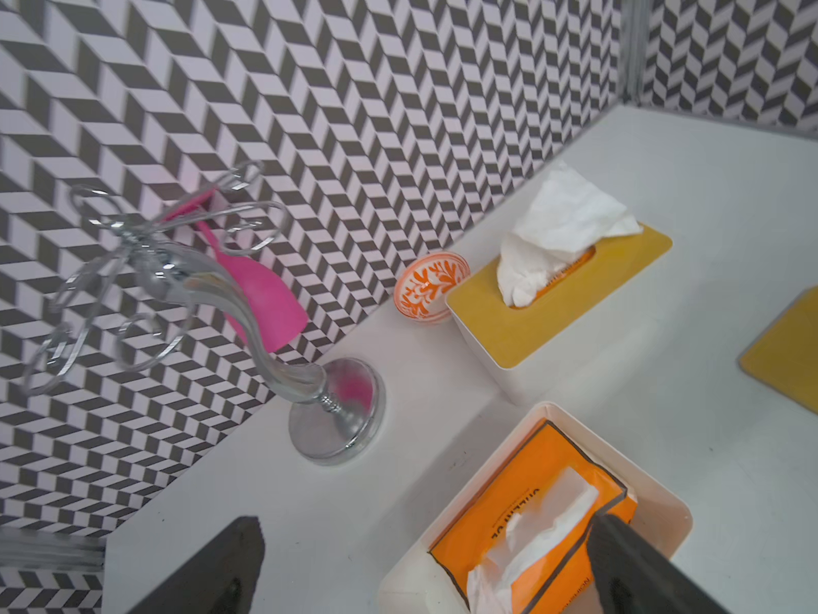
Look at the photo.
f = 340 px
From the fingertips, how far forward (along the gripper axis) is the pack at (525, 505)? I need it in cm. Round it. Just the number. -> 13
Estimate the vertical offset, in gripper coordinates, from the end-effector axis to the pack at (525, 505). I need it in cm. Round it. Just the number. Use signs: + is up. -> -16
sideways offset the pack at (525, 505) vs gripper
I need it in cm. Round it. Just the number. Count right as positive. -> +9
